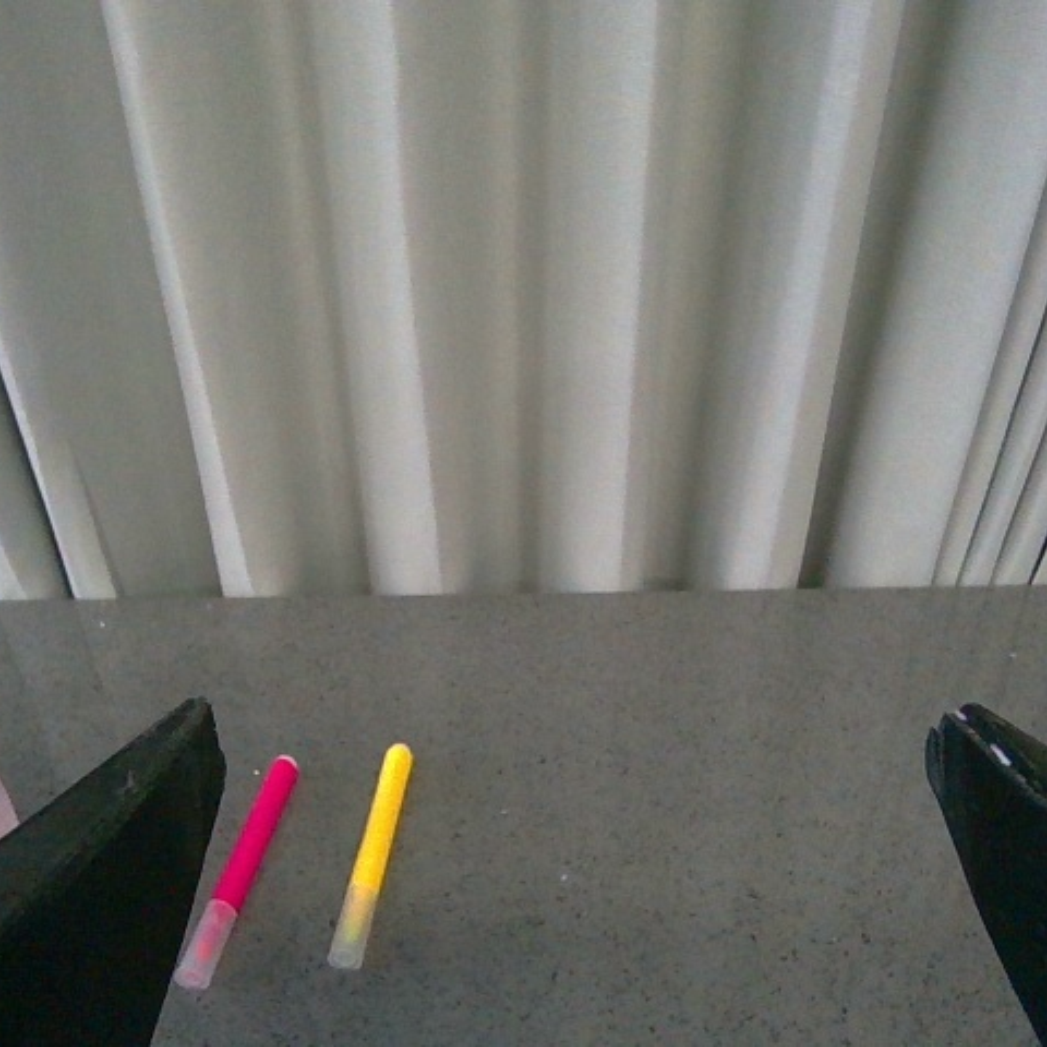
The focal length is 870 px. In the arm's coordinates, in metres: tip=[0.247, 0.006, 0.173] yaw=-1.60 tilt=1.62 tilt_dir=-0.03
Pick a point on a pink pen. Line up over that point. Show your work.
Pink pen: at (243, 858)
Spot straight below the gripper: below the image
Offset right in the image ≈ -0.141 m
Offset up in the image ≈ 0.227 m
Image right, in the arm's axes = (cos(yaw), sin(yaw)) = (cos(-1.60), sin(-1.60)) = (-0.029, -1.000)
Image up, in the arm's axes = (-sin(yaw), cos(yaw)) = (1.000, -0.029)
Move = offset right * image right + offset up * image up = -0.141 * (-0.029, -1.000) + 0.227 * (1.000, -0.029) = (0.231, 0.134) m
New position = tip + move = (0.247, 0.006) + (0.231, 0.134) = (0.478, 0.140) m
Length of the move = sqrt(0.231^2 + 0.134^2) = 0.267 m
Already lined up (within 0.02 m)? 0.267 >= 0.02, so no
